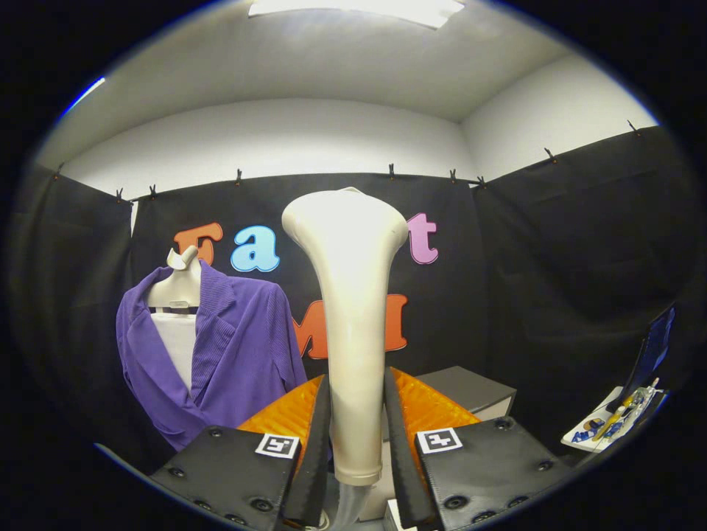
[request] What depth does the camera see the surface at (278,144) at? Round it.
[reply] about 161 centimeters
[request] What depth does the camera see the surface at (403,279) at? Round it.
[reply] about 116 centimeters
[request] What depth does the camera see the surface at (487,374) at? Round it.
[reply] about 115 centimeters
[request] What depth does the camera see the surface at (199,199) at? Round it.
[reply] about 106 centimeters
